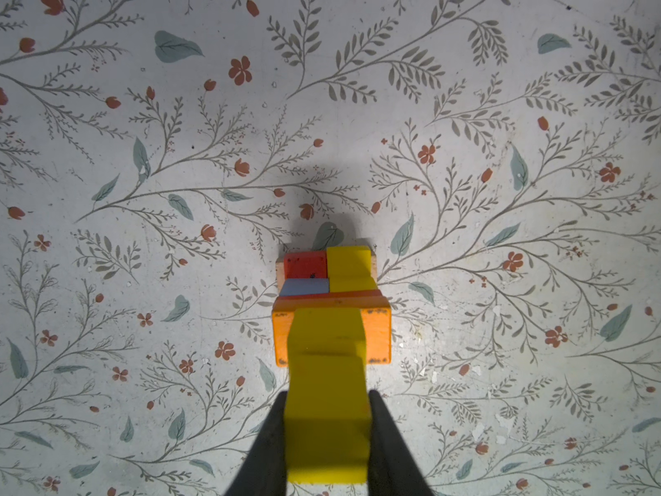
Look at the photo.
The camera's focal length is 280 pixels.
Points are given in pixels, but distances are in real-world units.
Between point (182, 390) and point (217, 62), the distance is 24.5 centimetres.
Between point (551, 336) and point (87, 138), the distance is 39.0 centimetres.
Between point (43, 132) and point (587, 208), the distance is 40.5 centimetres.
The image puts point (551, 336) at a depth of 23.6 centimetres.
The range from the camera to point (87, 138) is 19.8 centimetres.
